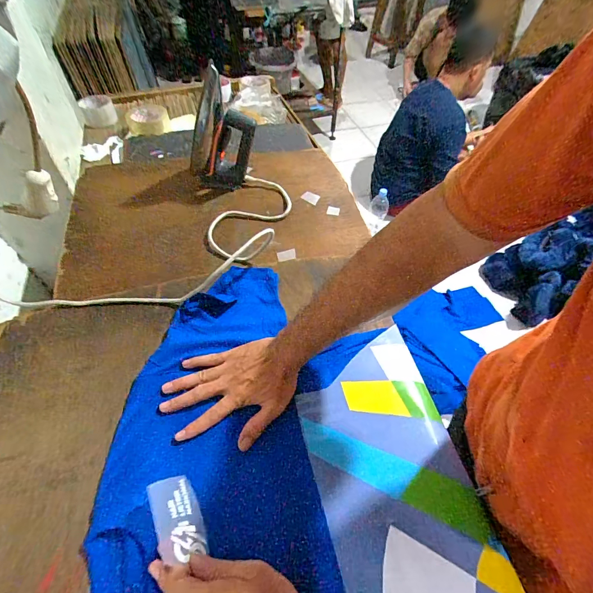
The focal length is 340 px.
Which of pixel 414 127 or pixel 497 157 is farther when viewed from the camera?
pixel 414 127

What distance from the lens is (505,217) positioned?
0.269 m

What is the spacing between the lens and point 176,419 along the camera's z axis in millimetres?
452

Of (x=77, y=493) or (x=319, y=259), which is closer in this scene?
(x=77, y=493)

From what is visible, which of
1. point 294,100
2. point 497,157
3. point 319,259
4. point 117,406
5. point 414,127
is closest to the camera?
point 497,157

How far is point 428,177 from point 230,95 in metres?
1.196

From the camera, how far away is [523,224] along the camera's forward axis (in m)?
0.267

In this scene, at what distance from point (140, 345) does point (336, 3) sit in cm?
177.7

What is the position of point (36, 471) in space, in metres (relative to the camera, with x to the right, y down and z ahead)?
(-0.319, 0.215, 0.423)

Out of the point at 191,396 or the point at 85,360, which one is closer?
the point at 191,396

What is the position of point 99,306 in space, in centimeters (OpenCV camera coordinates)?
(-31.9, 1.7, 55.6)

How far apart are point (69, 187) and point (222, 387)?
0.558 metres

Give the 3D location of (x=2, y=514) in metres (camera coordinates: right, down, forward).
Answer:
(-0.335, 0.248, 0.392)

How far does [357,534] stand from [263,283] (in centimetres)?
37.2

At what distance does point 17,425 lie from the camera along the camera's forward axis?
0.457 metres

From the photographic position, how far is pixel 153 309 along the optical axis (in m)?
0.558

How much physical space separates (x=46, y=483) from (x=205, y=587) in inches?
9.68

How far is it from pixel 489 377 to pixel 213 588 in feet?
1.387

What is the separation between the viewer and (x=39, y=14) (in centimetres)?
129.2

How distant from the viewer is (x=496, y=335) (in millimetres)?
1521

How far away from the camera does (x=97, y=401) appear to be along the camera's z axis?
483mm

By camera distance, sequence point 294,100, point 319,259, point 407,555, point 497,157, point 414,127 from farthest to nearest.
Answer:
point 294,100 → point 414,127 → point 319,259 → point 407,555 → point 497,157

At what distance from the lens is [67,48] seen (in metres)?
1.399
